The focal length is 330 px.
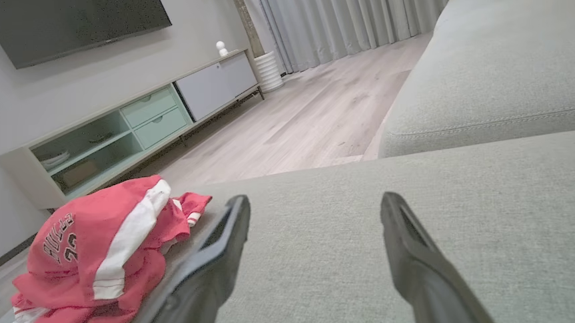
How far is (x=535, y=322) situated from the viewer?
0.152 meters

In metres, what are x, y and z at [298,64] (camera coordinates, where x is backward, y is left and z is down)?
(-4.015, -0.133, -1.166)

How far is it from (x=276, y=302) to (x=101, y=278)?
156mm

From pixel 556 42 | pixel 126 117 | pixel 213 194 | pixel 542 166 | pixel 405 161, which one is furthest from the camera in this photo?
pixel 126 117

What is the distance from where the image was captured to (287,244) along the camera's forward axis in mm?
300

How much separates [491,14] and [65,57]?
2.360 metres

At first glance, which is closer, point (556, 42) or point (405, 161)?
point (405, 161)

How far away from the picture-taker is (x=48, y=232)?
0.332 meters

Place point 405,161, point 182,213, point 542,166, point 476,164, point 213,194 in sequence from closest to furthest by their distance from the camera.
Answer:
point 542,166
point 476,164
point 405,161
point 182,213
point 213,194

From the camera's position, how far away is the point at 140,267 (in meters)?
0.325

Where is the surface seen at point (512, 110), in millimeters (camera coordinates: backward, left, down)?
(-456, -328, -74)

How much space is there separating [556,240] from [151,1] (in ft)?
9.858

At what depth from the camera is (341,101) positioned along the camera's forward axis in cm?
213.4

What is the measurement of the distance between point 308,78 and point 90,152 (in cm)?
205.5

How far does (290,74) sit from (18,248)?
3.063m

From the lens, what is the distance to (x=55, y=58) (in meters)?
2.129

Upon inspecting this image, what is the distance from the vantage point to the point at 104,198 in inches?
14.07

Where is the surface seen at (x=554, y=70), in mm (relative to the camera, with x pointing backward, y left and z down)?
(-468, -403, -138)

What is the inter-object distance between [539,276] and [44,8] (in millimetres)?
2612

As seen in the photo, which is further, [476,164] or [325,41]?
[325,41]

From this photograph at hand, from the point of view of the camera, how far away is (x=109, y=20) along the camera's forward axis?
2.342 meters

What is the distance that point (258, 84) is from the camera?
3.150 meters

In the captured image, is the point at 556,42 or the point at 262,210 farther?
the point at 556,42
